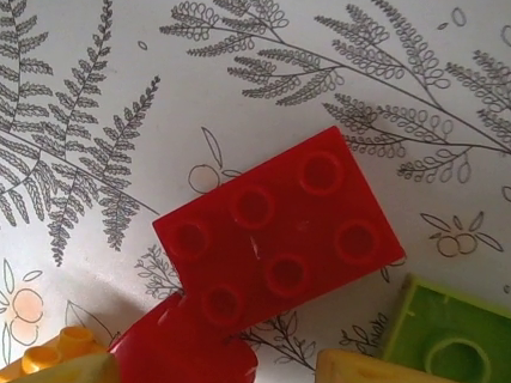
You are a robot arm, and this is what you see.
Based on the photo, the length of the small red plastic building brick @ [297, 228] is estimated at five centimetres.
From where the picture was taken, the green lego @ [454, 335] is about ten centimetres away.
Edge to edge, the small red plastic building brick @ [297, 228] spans three centimetres.
